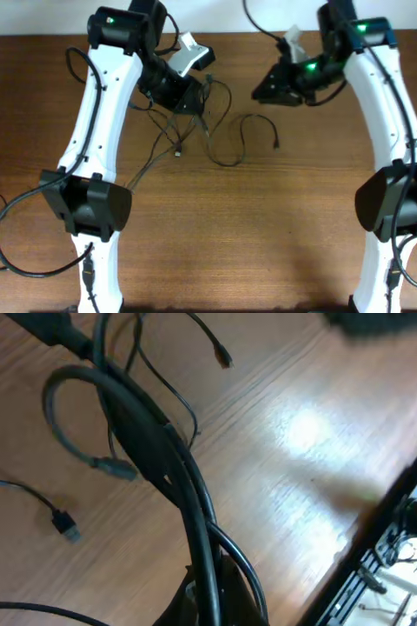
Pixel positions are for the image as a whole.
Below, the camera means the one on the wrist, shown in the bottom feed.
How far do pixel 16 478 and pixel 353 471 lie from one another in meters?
0.45

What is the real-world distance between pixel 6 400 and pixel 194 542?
25.5 cm

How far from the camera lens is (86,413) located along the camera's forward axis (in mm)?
277

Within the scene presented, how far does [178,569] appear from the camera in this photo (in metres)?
0.34

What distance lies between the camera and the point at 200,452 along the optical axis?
1.091 feet

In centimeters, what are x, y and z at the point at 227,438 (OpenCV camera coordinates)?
(2.3, -3.9, 34.5)

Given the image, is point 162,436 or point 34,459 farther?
point 34,459

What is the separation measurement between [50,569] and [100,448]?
12.7 cm

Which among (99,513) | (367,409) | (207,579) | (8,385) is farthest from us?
(367,409)

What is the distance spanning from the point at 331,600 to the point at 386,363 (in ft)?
1.33

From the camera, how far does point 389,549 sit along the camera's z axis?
490 mm

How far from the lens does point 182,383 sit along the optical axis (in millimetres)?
314

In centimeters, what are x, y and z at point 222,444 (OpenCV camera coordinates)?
(1.8, -3.0, 34.4)

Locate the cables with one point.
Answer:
(158, 451)

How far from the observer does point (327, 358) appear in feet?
1.32

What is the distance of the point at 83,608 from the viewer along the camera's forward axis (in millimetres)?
294

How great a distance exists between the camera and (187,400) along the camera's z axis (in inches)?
12.52

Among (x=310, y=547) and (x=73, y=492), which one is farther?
(x=310, y=547)
